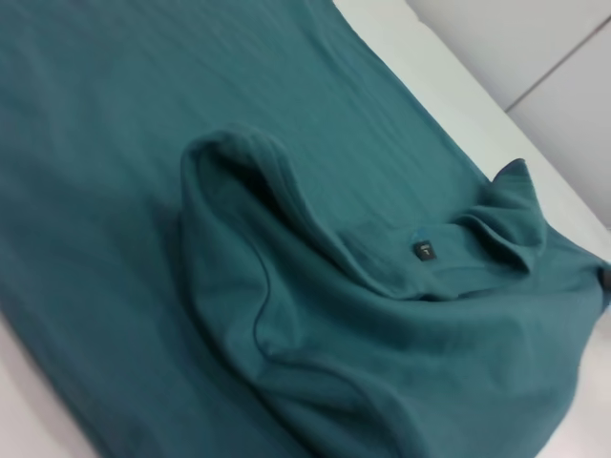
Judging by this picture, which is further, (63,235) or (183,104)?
(183,104)

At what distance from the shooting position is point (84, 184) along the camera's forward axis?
0.256m

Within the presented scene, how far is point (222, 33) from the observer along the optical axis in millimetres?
439

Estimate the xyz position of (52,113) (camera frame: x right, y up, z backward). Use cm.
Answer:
(-11.5, 5.6, -27.3)

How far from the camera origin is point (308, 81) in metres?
0.483

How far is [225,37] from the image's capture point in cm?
43.7

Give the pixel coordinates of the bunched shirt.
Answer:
(287, 287)

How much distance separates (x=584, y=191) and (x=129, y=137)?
2.549 feet

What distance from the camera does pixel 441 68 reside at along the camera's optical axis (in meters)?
0.812

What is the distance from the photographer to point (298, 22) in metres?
0.556

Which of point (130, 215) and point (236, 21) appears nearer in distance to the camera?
point (130, 215)

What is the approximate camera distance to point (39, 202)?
0.237 m

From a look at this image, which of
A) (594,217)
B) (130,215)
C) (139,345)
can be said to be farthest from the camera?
(594,217)

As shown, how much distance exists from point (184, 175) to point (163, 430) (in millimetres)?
118

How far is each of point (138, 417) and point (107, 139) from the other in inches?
5.53

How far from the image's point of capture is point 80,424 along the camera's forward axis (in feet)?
0.629

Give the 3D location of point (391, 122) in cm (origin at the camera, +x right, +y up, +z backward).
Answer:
(8.5, 10.1, -53.4)

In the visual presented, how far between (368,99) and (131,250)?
0.342 meters
